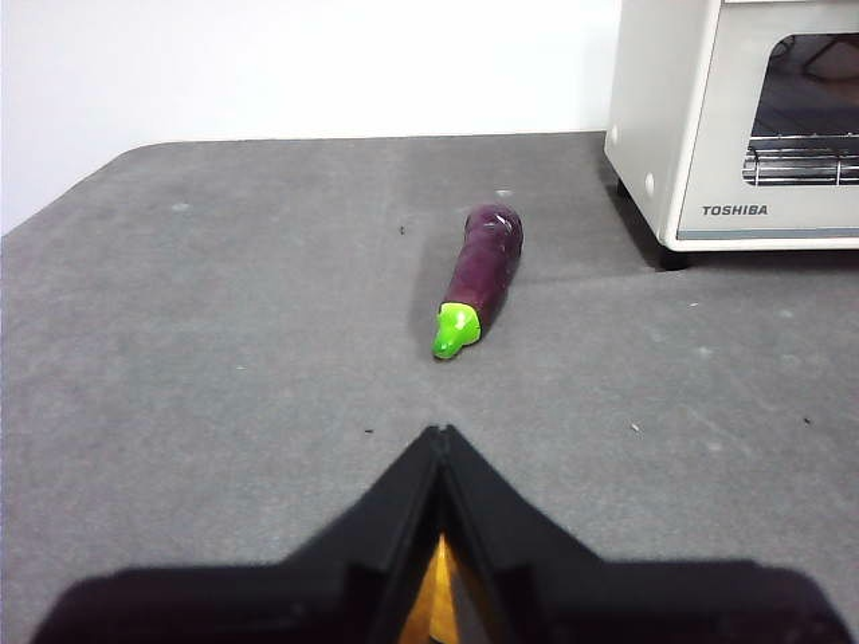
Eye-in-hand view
The camera sees the oven at a depth of 365 millimeters.
The camera sees the eggplant at a depth of 387 millimeters.
The real width of the eggplant is roughly 39 millimeters.
